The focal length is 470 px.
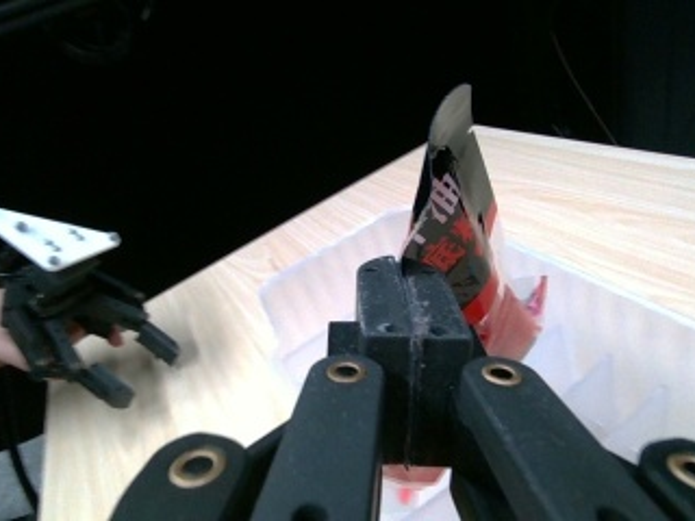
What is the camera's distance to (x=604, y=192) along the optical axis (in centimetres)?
43.1

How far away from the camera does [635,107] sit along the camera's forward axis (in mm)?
1304

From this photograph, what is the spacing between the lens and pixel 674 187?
40.3cm

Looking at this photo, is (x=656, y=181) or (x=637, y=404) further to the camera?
(x=656, y=181)

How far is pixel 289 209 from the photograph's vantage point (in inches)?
47.13

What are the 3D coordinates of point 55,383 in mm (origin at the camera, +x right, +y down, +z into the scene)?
(-291, 122, 468)

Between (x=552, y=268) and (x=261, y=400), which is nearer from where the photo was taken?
(x=552, y=268)

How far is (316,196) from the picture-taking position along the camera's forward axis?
121.6 cm

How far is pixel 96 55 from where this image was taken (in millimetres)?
901

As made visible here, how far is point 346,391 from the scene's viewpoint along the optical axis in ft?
0.22

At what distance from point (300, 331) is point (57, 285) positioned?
0.19 meters

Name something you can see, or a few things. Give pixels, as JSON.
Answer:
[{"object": "red snack packet", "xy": [455, 231]}]

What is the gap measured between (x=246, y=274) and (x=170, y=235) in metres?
0.65

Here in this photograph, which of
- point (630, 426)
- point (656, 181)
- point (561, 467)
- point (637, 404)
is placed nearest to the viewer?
point (561, 467)

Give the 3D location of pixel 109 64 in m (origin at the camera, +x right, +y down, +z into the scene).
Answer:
(-0.470, -0.388, 0.928)

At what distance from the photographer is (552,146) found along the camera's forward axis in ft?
1.76

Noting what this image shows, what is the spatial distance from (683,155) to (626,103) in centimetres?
20.9

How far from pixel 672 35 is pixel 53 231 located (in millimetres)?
1399
